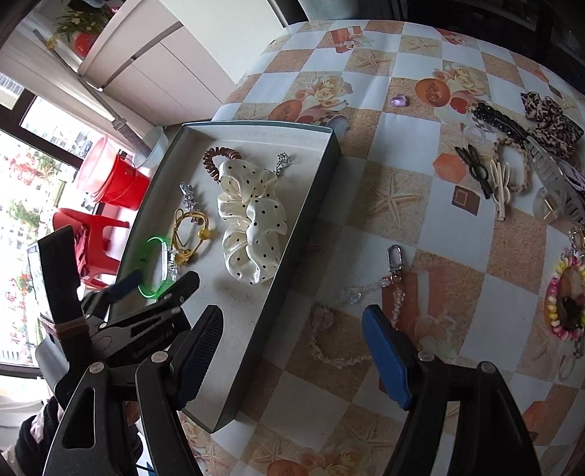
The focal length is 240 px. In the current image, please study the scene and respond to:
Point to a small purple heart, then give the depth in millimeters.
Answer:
[399, 100], 202 millimeters

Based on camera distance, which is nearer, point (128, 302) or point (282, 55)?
point (128, 302)

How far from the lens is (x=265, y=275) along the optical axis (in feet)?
0.62

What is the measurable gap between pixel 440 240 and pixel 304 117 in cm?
18.9

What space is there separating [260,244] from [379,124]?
164 mm

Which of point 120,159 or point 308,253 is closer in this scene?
point 308,253

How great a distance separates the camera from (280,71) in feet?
0.94

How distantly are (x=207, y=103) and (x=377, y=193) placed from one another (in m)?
1.11

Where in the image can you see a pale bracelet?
[332,343]

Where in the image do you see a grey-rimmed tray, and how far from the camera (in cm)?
(298, 232), 17.9 cm

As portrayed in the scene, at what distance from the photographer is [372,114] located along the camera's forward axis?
213 millimetres

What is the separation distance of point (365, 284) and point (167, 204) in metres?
0.26

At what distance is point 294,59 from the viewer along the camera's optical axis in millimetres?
285

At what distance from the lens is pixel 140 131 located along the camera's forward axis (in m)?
1.28

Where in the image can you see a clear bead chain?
(370, 286)

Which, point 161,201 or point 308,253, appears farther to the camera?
point 161,201

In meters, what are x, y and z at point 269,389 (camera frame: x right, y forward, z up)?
(-0.021, 0.179, -0.133)

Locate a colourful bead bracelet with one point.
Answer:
(567,297)

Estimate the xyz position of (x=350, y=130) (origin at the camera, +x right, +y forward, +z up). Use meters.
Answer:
(0.059, 0.217, 0.109)

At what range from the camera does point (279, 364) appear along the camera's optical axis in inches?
7.17

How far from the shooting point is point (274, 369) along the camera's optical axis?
0.18 metres

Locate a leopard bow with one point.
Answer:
[547, 120]

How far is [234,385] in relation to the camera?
0.16 meters
